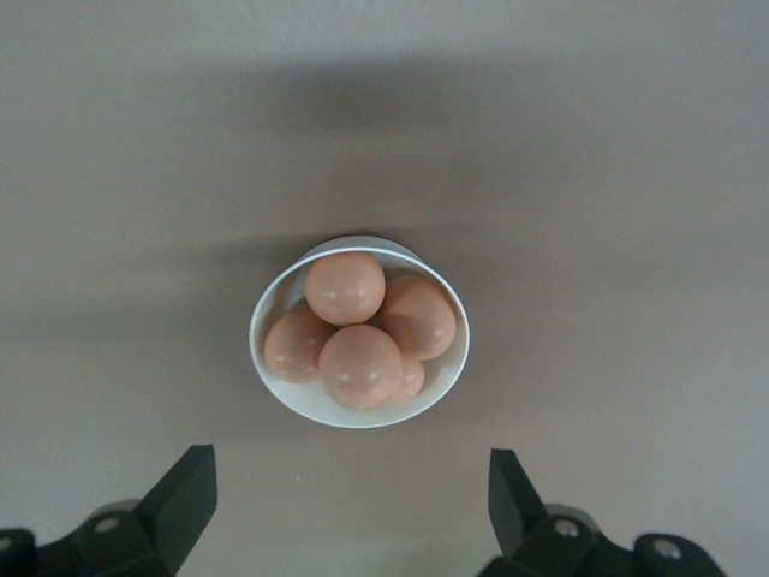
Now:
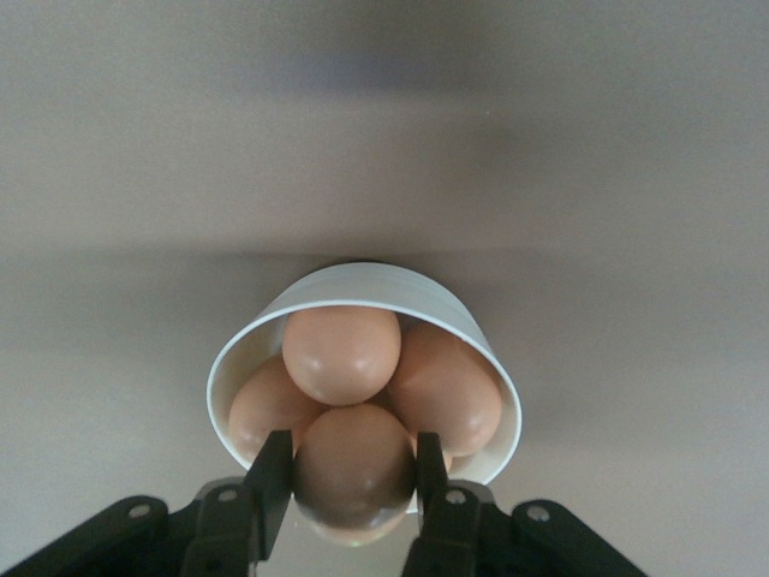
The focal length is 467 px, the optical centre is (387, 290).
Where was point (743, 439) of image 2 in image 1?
[628, 361]
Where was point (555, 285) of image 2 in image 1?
[486, 248]
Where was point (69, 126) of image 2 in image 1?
[148, 147]
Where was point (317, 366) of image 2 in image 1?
[333, 295]
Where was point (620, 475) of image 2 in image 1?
[549, 402]
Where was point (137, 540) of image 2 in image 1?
on the gripper
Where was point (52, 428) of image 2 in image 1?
[92, 401]
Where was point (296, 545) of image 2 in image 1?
[296, 501]
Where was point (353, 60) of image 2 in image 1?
[347, 101]
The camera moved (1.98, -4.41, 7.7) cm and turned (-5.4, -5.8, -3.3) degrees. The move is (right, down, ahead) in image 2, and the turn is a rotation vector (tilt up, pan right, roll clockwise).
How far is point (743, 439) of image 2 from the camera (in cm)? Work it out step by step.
In image 1: (628, 361)
Lens distortion: small
With the camera's turn undone = (628, 361) rotated by (5.4, 5.8, 3.3) degrees = (685, 335)
Parallax in y = 335 − 439 = -104 px
Pixels from centre = 335 − 290 = 45 px
Depth = (focal length × move down − pixels from centre × move ahead) ÷ parallax = (467 × (-4.41) − 45 × 7.7) ÷ (-104) = (-2059.47 − 346.5) ÷ (-104) = -2405.97 ÷ (-104) = 23.1 cm
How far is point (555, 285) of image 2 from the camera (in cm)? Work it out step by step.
In image 1: (486, 248)
Lens distortion: small
With the camera's turn undone = (486, 248) rotated by (5.4, 5.8, 3.3) degrees = (542, 209)
Parallax in y = 209 − 285 = -76 px
Pixels from centre = 209 − 290 = -81 px
Depth = (focal length × move down − pixels from centre × move ahead) ÷ parallax = (467 × (-4.41) − (-81) × 7.7) ÷ (-76) = (-2059.47 − (-623.7)) ÷ (-76) = -1435.77 ÷ (-76) = 18.9 cm
